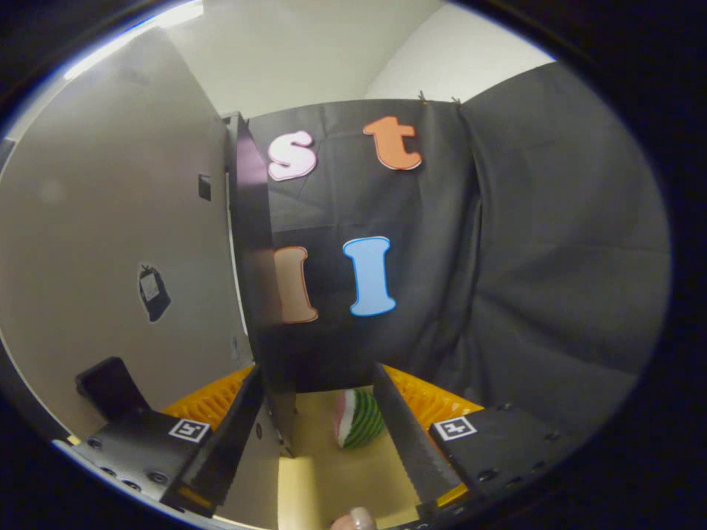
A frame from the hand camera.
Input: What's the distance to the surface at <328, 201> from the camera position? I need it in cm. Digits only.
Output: 82.7
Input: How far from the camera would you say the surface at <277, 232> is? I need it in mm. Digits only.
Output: 840
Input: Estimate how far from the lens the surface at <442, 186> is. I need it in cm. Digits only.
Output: 80.8
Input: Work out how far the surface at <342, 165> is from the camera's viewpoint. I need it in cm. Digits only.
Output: 81.2
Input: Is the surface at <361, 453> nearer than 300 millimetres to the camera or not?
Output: nope
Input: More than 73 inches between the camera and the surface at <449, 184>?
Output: nope
